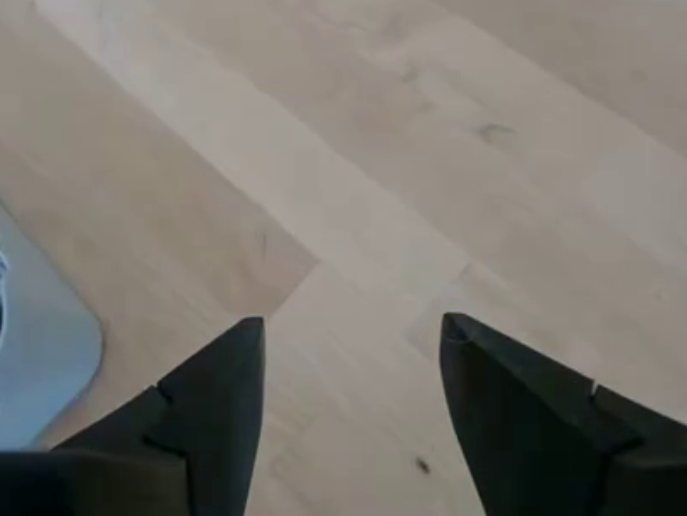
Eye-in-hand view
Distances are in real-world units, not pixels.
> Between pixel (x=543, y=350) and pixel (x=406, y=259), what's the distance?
approximately 0.069m
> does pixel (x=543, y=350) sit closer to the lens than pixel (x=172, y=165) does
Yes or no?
yes
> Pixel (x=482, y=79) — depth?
approximately 0.276m
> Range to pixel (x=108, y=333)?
approximately 0.270m
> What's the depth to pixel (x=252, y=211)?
approximately 0.275m
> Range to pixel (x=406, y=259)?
approximately 0.258m
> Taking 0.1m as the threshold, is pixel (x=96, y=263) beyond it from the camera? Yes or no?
yes
